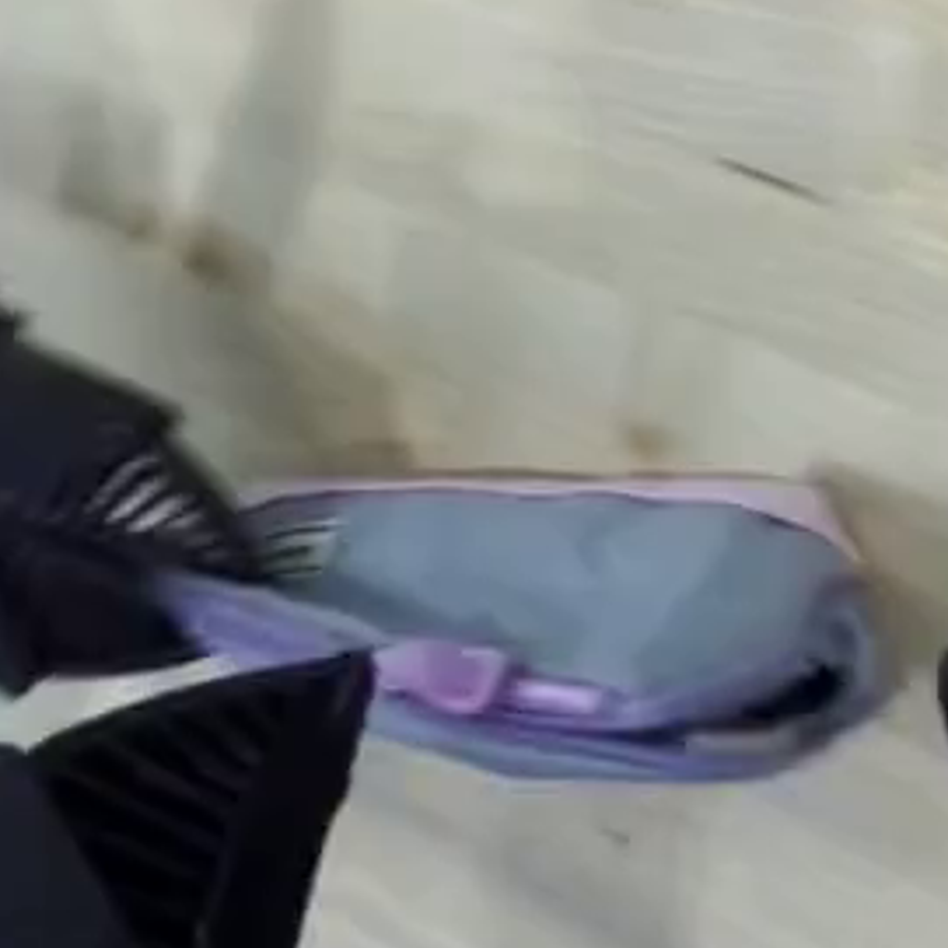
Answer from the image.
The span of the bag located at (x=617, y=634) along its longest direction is 18.8 centimeters.
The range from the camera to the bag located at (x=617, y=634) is 31.8 centimeters.
